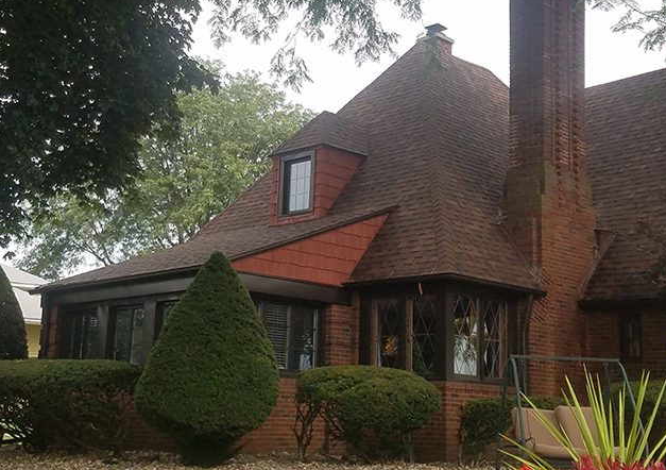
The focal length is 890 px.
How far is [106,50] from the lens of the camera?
994cm

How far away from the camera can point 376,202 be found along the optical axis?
652 inches

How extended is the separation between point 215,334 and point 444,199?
562 centimetres

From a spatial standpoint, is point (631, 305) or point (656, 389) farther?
point (631, 305)

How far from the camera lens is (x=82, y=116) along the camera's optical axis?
33.9 feet

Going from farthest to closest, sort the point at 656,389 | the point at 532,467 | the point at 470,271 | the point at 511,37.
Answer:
the point at 511,37 > the point at 470,271 > the point at 656,389 > the point at 532,467

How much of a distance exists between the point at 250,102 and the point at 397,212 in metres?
21.5

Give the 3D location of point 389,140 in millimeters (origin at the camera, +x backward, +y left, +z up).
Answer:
(-18061, -1141, 1907)

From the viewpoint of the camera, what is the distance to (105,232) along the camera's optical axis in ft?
127

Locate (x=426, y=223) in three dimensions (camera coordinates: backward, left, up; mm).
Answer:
(-15171, -1588, 190)

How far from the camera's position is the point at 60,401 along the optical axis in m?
12.3

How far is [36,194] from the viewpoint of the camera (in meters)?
9.92

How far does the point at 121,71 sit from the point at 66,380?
14.9ft

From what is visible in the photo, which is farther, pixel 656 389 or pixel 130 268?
pixel 130 268

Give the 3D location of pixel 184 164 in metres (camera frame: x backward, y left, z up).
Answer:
(-34.25, 5.73, 2.72)

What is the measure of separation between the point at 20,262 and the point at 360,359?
126 feet

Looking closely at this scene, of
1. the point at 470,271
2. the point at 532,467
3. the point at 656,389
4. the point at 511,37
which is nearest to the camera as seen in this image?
the point at 532,467

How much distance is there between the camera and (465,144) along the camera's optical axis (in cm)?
1772

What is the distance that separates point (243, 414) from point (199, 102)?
2501cm

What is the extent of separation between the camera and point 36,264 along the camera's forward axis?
147 ft

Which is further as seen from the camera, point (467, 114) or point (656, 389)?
point (467, 114)

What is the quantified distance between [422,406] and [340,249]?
3743 mm

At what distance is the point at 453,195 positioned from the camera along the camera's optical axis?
1595cm
